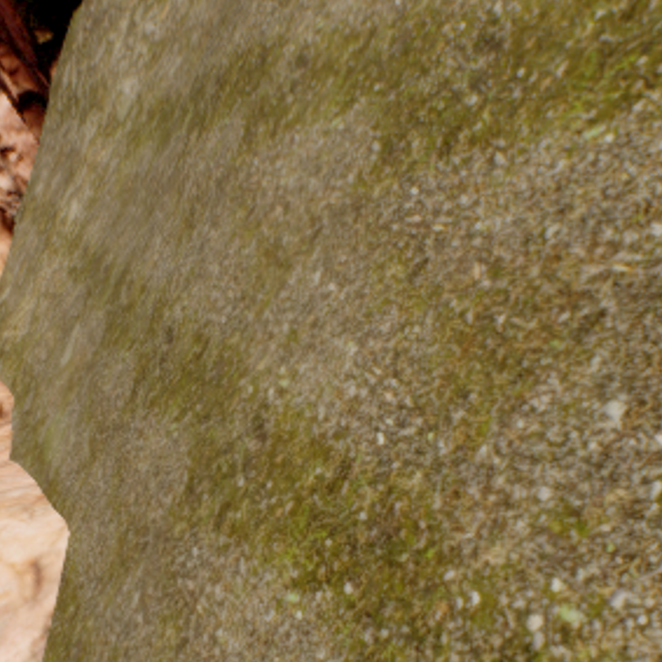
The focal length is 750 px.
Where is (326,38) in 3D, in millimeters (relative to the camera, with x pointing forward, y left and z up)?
(8269, 149, 2861)

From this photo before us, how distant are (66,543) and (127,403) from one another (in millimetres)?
1987

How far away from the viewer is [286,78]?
8.67 m

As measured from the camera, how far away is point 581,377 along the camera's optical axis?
3825mm

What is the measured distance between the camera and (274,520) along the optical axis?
5038mm

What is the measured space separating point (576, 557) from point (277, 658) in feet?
6.37

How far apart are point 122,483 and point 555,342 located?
5.20m

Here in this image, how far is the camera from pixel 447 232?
5.23m

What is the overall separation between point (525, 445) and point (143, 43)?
57.3 feet

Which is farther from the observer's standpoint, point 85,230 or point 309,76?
point 85,230

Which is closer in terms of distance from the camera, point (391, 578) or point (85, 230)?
point (391, 578)

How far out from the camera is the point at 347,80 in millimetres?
7456

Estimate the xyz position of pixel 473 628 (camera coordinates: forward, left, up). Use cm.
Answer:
(352, -65, -139)

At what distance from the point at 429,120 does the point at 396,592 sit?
3.58m

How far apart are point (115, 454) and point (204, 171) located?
382 centimetres

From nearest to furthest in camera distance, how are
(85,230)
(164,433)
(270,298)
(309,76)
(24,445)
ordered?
1. (270,298)
2. (164,433)
3. (309,76)
4. (24,445)
5. (85,230)

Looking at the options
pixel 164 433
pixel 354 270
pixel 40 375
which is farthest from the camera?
pixel 40 375

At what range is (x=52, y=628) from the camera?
7.81m

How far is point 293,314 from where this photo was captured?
6224 millimetres

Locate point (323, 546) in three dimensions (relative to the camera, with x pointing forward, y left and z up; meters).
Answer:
(4.54, 0.05, -1.33)

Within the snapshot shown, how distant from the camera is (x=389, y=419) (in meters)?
4.67

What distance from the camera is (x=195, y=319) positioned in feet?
26.1

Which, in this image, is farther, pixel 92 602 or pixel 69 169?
pixel 69 169
